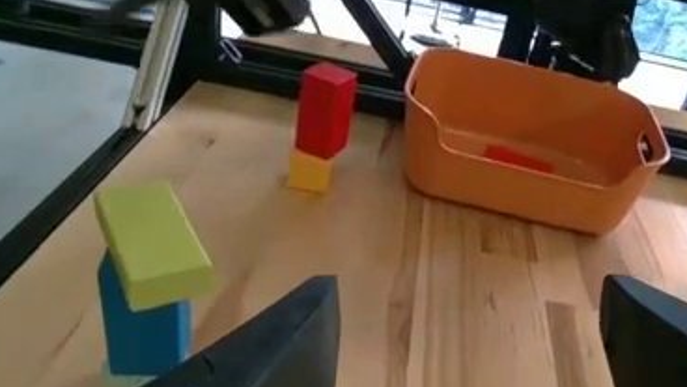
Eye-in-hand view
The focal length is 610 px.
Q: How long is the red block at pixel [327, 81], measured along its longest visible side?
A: 0.066 m
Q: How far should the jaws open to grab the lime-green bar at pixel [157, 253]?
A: 0.030 m
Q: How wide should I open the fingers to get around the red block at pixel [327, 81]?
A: 0.039 m
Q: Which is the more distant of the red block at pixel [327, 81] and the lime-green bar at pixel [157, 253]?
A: the red block
